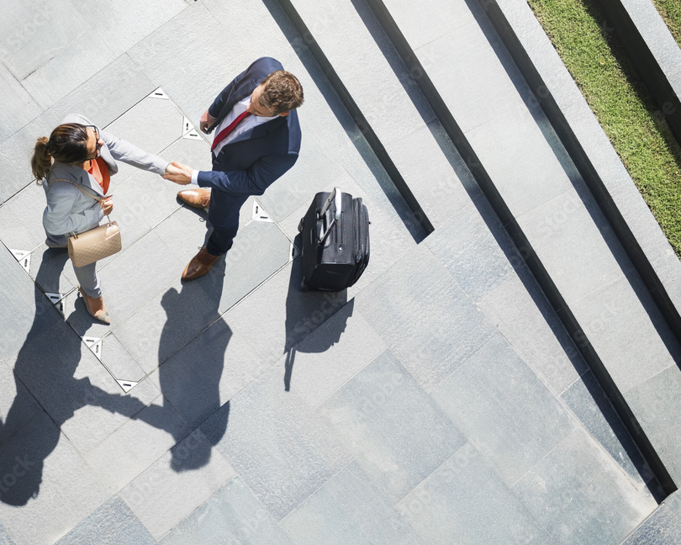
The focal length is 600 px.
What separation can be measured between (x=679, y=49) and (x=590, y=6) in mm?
1148

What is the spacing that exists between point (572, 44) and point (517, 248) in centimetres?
252

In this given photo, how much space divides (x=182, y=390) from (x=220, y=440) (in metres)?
0.67

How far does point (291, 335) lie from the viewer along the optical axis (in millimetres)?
6596

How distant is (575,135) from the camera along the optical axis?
695 centimetres

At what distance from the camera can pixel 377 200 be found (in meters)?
7.01

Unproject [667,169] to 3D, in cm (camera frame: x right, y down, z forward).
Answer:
(386, -121, 716)

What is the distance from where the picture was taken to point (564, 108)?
6972mm

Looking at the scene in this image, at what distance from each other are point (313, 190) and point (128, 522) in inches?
158

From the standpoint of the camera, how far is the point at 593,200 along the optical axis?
711cm

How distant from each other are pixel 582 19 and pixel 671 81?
126 centimetres

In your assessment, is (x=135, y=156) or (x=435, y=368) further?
(x=435, y=368)

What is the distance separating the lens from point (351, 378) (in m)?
6.53

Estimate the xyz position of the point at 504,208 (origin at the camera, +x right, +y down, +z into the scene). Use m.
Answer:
(1.87, -0.73, 6.92)

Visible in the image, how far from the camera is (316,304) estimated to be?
21.9 ft

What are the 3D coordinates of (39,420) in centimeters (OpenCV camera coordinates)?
(-314, 155, 620)

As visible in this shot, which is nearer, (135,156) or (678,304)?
(135,156)

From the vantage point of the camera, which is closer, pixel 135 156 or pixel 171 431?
pixel 135 156

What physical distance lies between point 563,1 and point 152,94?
16.3 feet

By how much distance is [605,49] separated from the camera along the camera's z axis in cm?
728

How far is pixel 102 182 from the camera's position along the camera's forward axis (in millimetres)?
5017
